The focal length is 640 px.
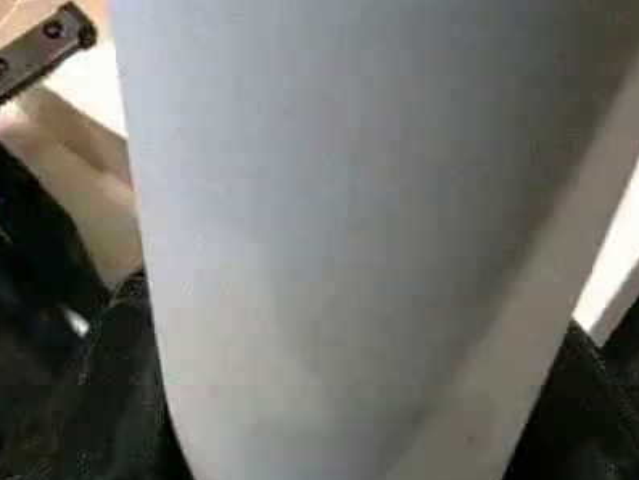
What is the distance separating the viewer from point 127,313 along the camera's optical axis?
0.262 ft

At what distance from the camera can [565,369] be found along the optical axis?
7.6 cm

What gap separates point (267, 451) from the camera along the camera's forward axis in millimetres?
63

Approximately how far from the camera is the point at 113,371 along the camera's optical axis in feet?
0.233

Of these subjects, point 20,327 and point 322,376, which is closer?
point 322,376

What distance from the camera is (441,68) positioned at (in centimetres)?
4.1

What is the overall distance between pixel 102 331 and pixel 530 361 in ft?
0.160

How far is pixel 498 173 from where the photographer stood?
0.152 feet

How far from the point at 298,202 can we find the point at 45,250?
18.3cm

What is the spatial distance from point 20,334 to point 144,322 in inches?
5.77

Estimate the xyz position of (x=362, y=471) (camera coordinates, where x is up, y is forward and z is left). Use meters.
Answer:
(-0.023, 0.063, -0.004)

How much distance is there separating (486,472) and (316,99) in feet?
0.162

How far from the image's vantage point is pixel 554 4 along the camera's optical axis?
0.040m

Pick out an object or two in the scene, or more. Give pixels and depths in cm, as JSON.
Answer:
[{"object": "tube", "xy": [399, 166], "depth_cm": 4.5}]

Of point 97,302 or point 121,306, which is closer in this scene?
point 121,306

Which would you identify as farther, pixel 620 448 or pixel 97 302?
pixel 97 302

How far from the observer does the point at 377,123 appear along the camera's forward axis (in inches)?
1.70

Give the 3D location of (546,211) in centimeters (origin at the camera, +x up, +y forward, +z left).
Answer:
(0.2, 5.0, -1.7)
